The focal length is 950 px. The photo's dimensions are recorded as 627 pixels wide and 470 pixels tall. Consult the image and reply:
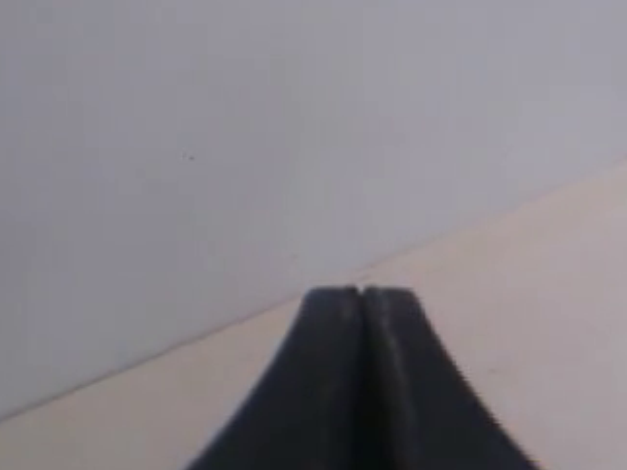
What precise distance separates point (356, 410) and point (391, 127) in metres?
0.642

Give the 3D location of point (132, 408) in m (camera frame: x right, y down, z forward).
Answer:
(-0.122, 0.116, 0.683)

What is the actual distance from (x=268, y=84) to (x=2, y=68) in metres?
0.180

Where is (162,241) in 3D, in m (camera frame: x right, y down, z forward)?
(-0.102, 0.004, 0.658)

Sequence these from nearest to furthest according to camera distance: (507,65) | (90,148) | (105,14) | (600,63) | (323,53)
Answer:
(105,14) → (90,148) → (323,53) → (507,65) → (600,63)

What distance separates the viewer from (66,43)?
20.79 inches

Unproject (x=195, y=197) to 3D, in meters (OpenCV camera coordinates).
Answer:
(-0.080, -0.026, 0.652)

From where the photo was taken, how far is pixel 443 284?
0.810m

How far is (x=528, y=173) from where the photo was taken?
0.883m

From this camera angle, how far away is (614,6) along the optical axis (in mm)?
817

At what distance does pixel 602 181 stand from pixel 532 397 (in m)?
0.325

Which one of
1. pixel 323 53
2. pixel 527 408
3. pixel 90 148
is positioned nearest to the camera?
pixel 90 148

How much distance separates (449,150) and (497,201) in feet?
0.364

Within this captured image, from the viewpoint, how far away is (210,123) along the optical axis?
62.2cm

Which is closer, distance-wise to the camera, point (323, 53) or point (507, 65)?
point (323, 53)

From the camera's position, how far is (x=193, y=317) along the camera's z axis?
719 millimetres

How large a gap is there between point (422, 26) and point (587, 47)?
8.53 inches

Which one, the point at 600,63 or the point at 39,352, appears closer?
the point at 39,352

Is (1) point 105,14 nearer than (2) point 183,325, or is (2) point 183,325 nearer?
(1) point 105,14

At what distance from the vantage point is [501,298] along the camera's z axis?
0.802 meters

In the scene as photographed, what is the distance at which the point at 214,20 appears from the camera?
0.576 m

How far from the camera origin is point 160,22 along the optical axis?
0.555m

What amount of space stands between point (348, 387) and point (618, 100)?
87.7 centimetres
